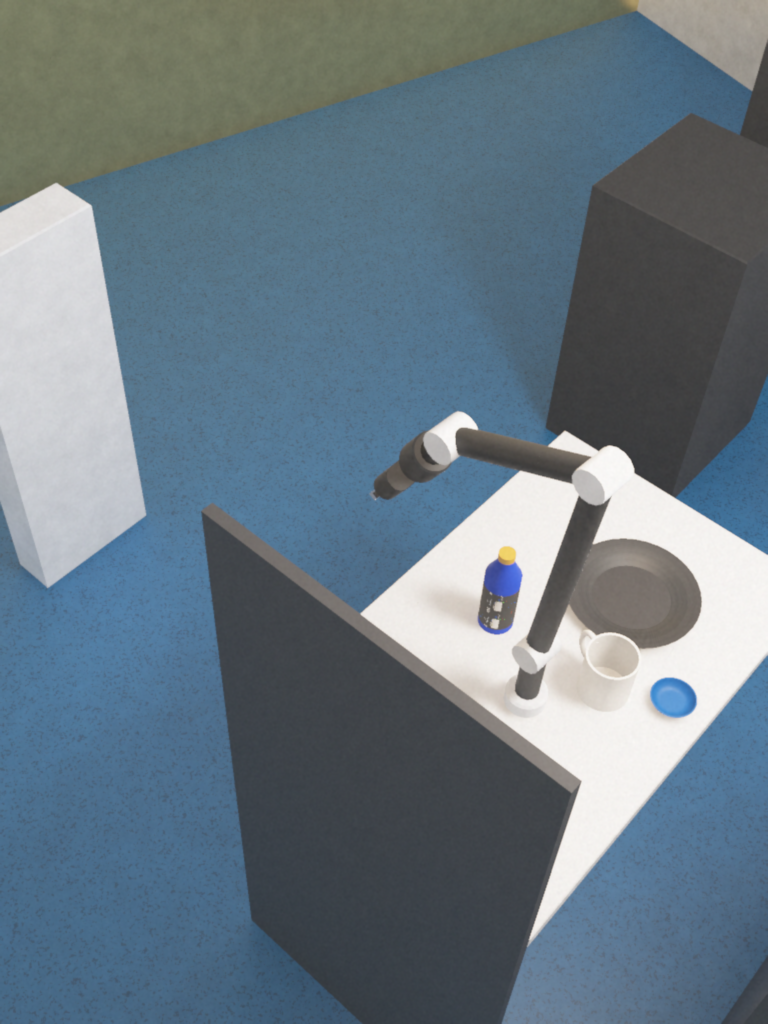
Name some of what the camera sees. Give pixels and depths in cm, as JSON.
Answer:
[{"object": "bottle", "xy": [500, 593], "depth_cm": 205.5}, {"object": "plate", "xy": [637, 593], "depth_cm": 221.1}]

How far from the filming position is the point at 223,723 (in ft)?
9.683

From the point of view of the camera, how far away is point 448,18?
4.710 meters

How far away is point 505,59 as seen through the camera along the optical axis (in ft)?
16.209

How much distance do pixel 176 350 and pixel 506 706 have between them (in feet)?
6.870

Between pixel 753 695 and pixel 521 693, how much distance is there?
1.258 m

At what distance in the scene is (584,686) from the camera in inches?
80.28

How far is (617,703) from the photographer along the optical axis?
203.9 centimetres

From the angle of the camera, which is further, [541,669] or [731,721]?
[731,721]

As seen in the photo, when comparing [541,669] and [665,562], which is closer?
[541,669]

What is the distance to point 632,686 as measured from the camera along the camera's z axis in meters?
2.033

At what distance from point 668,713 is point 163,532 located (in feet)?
5.523

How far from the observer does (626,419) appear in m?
3.361

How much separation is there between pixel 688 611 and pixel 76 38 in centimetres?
288.7

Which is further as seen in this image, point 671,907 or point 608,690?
point 671,907

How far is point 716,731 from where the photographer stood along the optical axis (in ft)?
9.791

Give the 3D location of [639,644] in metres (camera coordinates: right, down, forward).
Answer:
(0.441, 0.229, 2.124)

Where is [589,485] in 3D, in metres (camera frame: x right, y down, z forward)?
(0.263, -0.034, 1.573)
